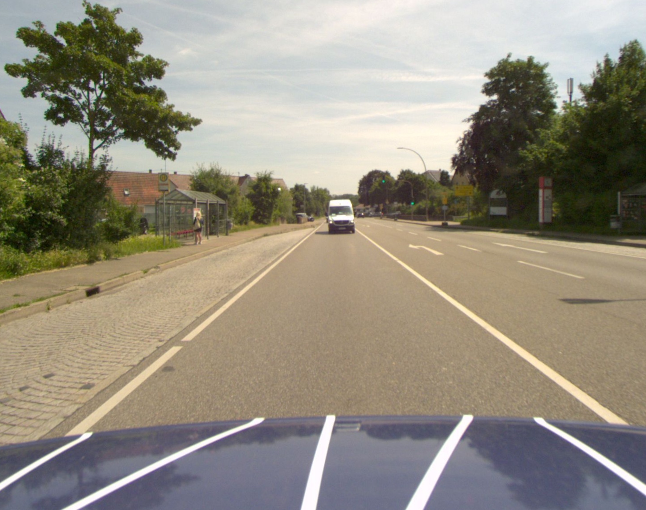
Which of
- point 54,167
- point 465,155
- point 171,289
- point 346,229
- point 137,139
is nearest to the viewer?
point 171,289

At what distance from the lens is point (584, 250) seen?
15.8 m

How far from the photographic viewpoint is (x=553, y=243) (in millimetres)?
18936

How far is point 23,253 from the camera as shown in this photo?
10.7 m

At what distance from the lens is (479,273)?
1056 cm

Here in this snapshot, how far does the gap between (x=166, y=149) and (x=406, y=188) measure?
66.0m

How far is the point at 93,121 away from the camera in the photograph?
13.1 meters

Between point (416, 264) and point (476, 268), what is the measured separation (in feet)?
6.18

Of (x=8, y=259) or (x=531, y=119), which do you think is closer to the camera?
(x=8, y=259)

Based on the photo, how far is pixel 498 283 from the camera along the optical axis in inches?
365

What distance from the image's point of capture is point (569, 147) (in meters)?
23.7

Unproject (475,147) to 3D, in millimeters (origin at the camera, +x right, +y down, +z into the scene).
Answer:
(13180, -9274, 33875)

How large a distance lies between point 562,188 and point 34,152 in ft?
96.1

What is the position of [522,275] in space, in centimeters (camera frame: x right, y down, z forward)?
(503, 49, 1015)

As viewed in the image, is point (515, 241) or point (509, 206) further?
point (509, 206)

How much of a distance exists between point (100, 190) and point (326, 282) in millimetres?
8365

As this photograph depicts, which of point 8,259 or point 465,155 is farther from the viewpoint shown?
point 465,155

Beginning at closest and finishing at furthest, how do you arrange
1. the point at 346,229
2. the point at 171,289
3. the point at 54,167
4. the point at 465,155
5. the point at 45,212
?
the point at 171,289
the point at 45,212
the point at 54,167
the point at 346,229
the point at 465,155

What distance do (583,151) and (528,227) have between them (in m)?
7.57

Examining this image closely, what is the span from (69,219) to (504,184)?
98.9 feet

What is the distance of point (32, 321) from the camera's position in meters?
6.98

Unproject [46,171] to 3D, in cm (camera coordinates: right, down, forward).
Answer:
(-765, -234, 1121)

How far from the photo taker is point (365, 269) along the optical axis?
12.0 m
